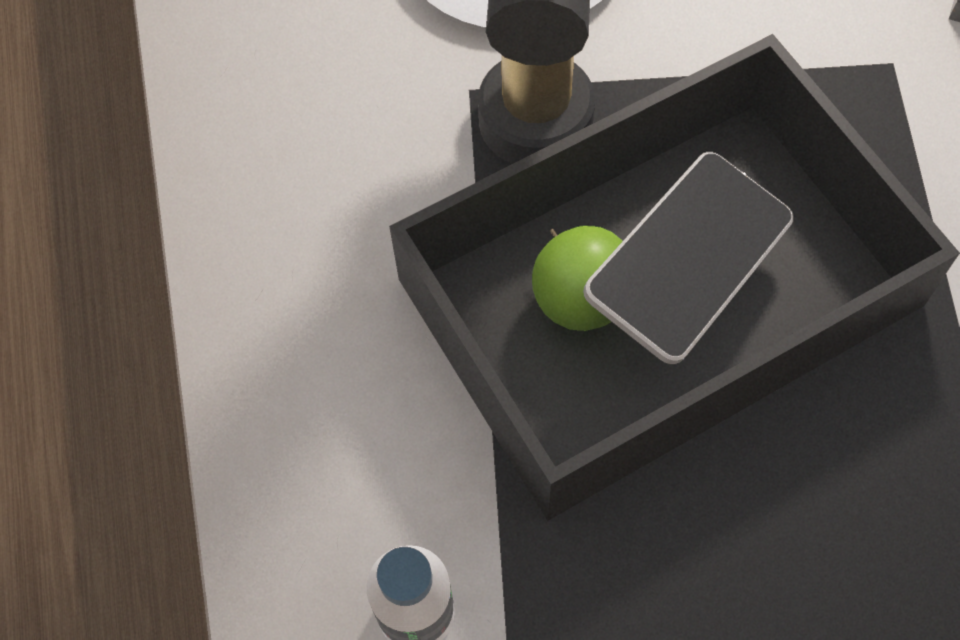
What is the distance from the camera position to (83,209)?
113.6cm

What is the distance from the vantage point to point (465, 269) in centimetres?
86.5

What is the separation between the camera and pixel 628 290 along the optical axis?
0.773 metres

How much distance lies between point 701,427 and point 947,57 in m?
0.366

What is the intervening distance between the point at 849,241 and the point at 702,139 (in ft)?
0.422

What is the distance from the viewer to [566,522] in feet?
2.588

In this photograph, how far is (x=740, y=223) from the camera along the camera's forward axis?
818mm

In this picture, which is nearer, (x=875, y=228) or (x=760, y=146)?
(x=875, y=228)

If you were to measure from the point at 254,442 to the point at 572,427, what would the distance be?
0.209 metres

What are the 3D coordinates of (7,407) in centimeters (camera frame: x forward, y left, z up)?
(80.6, 30.6, -5.7)

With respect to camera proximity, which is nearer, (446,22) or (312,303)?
(312,303)

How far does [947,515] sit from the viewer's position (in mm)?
785

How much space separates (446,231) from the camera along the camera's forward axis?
82.8 centimetres

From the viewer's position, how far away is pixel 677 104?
85.3 cm

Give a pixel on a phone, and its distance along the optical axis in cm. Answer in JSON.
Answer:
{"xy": [688, 257], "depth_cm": 79.5}

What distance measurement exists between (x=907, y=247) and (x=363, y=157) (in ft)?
1.262

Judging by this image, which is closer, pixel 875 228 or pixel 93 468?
pixel 875 228

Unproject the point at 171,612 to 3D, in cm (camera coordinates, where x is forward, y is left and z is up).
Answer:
(115.9, 28.7, -27.2)
